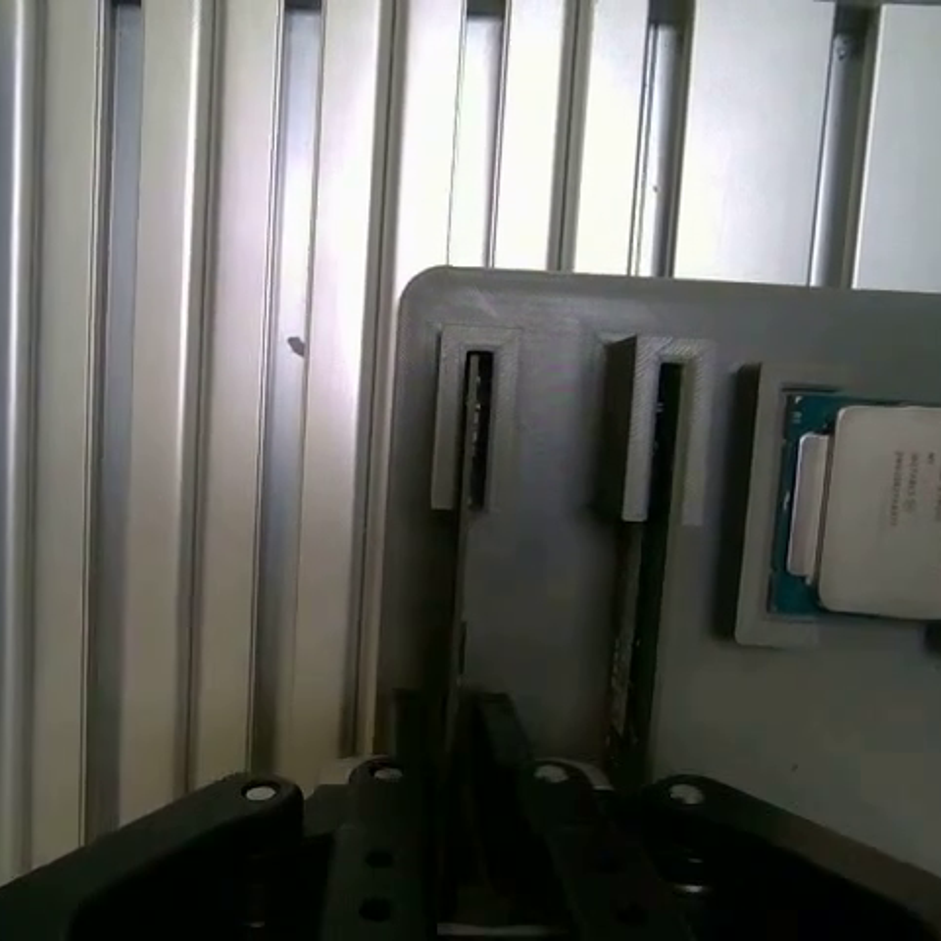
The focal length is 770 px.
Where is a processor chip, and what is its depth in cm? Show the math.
Position in the image: (920, 524)
Opposite edges: (911, 617), (928, 408)
Apparent size = sqrt((928 - 911)^2 + (617 - 408)^2) = 210 px
Real size: about 4.2 cm
Depth = focal length * real size / apparent size = 770 * 4.2 / 210 = 15.4 cm
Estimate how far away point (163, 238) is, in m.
0.175
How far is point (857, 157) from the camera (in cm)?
16.8
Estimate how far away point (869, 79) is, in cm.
16.7
